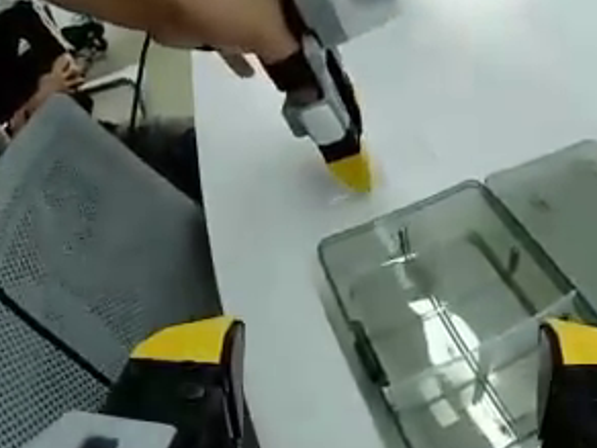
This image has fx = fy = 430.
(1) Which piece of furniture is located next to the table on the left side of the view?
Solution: A grey mesh chair is next to the table.
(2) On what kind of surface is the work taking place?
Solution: A white tabletop
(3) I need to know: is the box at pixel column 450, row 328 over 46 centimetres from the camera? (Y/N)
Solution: N.
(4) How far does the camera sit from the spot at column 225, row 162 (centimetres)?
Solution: About 42.3 centimetres.
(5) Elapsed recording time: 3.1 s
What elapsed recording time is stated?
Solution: The stated elapsed recording time is 3.1 s.
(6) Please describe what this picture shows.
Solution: A gripper camera looks down on a white table holding a transparent compartmented box, with another yellow-tipped gripper near a person's arm above the table and a grey mesh chair to the left.
